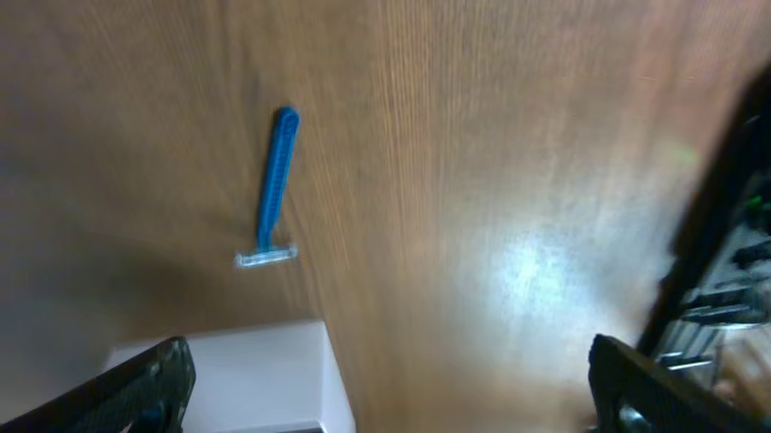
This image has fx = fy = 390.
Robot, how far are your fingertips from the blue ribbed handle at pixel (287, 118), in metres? 0.171 m in a straight line.
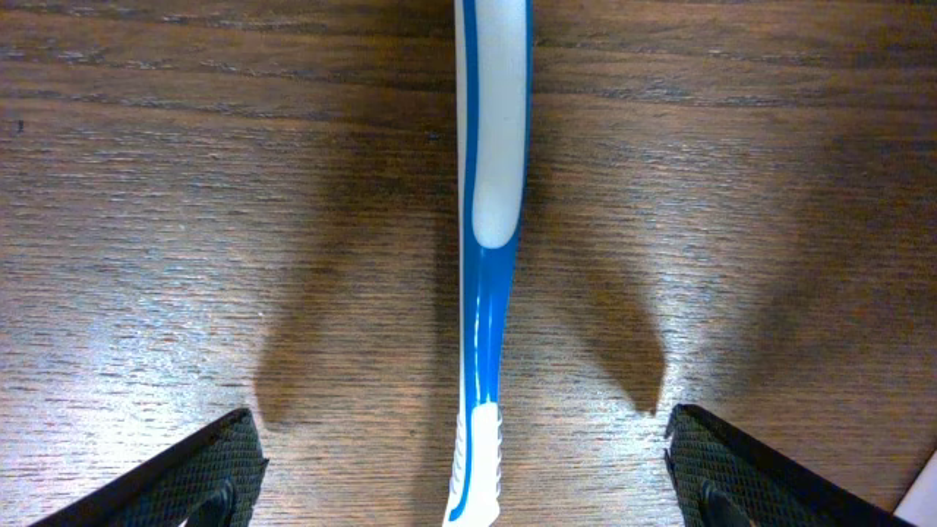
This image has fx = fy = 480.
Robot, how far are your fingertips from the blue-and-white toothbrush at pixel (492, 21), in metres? 0.074 m in a straight line.
